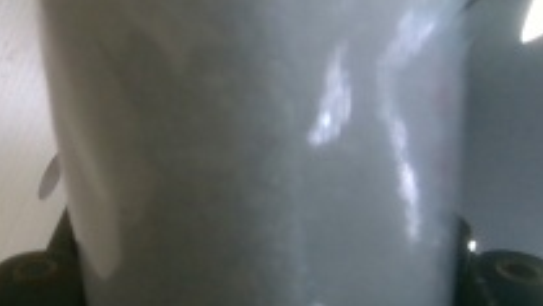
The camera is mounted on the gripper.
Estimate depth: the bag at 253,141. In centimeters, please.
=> 6.2cm
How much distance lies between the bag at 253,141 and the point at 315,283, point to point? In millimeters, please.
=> 19mm
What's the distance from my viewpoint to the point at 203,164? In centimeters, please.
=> 6.1cm
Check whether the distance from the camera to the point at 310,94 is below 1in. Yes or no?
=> No
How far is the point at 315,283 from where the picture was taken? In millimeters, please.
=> 67mm
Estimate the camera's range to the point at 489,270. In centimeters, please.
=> 8.1cm
